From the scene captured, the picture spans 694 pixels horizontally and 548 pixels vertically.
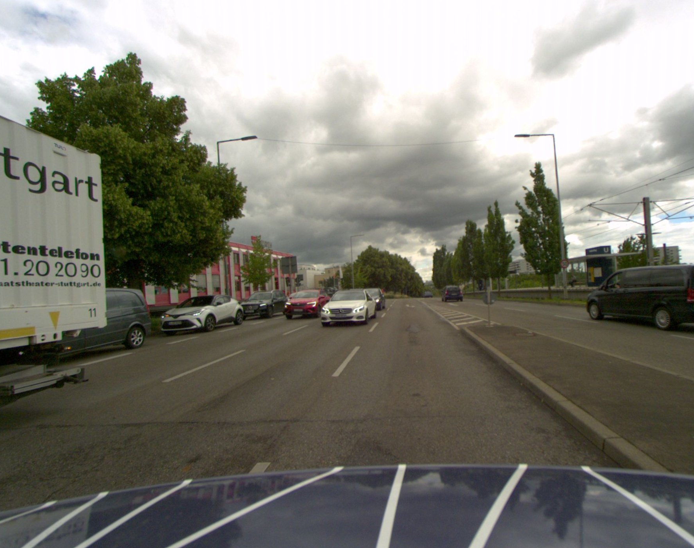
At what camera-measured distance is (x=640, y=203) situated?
22.8m

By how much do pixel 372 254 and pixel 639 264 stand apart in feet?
160

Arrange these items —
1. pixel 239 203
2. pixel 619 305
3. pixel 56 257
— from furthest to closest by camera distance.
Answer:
pixel 239 203 > pixel 619 305 > pixel 56 257

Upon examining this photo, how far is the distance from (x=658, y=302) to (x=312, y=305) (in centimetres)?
1500

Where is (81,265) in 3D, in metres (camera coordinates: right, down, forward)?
(-3.64, -0.10, 5.75)

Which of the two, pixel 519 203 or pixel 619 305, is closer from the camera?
pixel 619 305

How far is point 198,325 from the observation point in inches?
590

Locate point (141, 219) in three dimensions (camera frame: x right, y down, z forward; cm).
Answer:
(-684, -184, 1374)

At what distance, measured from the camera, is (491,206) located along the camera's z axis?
116 ft

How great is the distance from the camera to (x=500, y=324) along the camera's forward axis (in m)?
12.9

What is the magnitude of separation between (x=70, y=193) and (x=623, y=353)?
1039 centimetres

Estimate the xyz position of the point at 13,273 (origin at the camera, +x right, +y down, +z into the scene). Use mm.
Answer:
(-3828, 9, 4925)

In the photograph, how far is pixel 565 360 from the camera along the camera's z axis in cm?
610

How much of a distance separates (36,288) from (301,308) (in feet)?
47.0

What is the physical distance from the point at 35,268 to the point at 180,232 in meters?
11.0

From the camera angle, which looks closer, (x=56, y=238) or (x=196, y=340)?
(x=56, y=238)

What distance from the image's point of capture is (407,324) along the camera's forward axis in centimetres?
1484

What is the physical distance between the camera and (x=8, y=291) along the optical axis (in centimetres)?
488

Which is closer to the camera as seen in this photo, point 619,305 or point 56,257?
point 56,257

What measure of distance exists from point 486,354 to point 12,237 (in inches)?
298

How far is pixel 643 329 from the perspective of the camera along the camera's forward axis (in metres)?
9.71

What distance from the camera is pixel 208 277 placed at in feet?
136

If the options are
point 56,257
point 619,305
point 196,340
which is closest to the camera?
point 56,257
